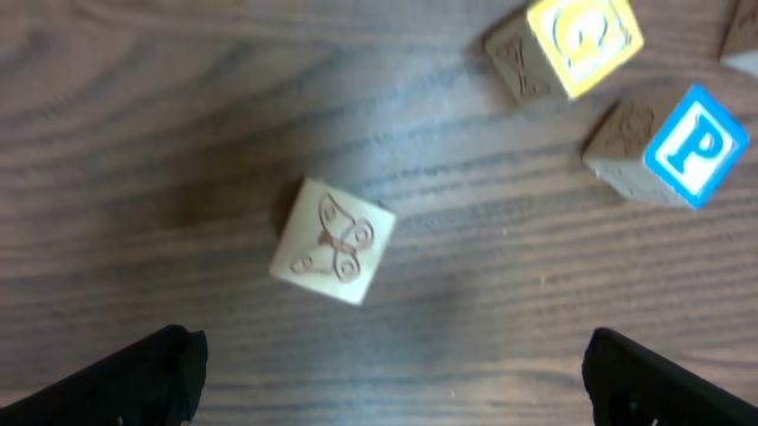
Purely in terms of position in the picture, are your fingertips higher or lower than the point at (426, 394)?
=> The fingertips are higher in the picture.
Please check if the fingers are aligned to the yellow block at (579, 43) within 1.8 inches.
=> No.
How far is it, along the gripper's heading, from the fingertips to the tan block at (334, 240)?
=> Looks like 2.7 centimetres.
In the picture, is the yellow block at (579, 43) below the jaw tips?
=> No.
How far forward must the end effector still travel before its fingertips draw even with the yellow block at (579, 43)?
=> Around 5.5 centimetres forward.
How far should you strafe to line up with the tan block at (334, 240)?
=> Approximately 1.2 centimetres left.
